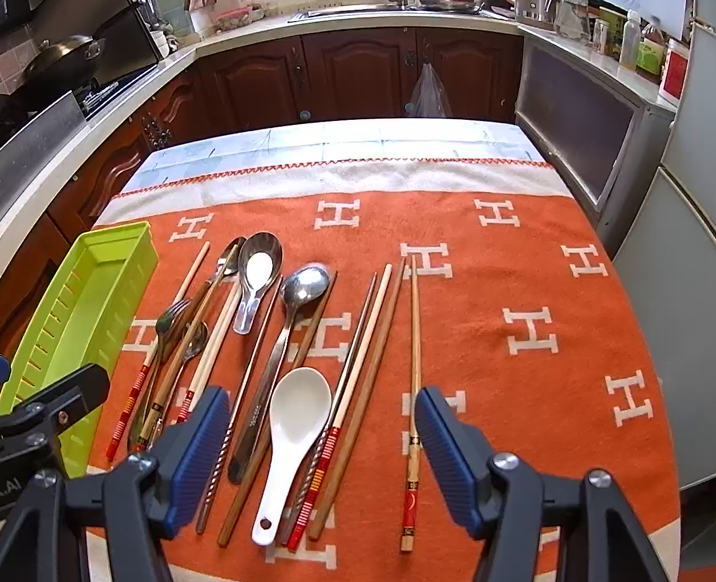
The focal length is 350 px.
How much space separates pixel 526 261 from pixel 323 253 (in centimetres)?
19.8

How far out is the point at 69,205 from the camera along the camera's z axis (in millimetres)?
435

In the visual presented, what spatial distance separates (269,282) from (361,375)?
122 millimetres

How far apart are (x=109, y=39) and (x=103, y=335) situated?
3.387ft

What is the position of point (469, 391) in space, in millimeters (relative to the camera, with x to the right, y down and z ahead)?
(82, 71, 237)

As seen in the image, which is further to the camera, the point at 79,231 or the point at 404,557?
the point at 79,231

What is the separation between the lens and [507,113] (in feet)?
3.539

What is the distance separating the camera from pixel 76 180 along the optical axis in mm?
447

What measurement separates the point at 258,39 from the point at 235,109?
27.5cm

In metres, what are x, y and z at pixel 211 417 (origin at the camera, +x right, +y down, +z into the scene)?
(-0.044, 0.039, 0.094)

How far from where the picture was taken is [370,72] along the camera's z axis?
98.4 centimetres

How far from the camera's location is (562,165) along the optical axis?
80.5cm

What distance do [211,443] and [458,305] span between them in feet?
0.768

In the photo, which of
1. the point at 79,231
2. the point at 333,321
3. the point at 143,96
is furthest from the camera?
the point at 143,96

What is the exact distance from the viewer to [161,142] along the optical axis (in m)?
0.723

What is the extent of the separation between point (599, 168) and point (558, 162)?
179mm

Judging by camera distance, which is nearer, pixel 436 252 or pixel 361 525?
pixel 361 525

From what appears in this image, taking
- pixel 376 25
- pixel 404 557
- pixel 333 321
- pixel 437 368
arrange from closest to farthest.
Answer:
pixel 404 557, pixel 437 368, pixel 333 321, pixel 376 25

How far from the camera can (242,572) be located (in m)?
0.161

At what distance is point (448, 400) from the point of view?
233 millimetres

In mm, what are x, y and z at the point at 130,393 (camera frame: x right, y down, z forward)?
(-190, 87, 239)

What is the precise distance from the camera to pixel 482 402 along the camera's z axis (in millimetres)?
231
